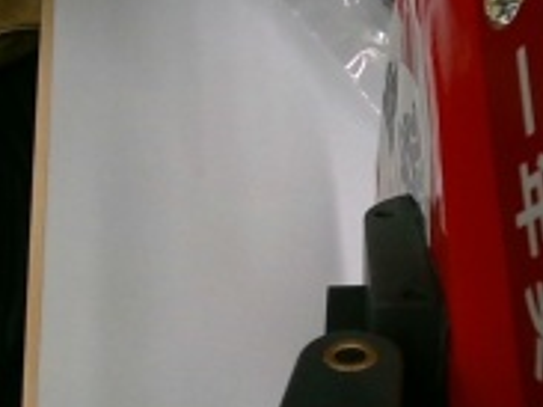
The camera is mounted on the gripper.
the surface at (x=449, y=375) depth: 0.08 m
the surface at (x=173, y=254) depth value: 0.34 m
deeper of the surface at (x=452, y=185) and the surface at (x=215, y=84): the surface at (x=215, y=84)
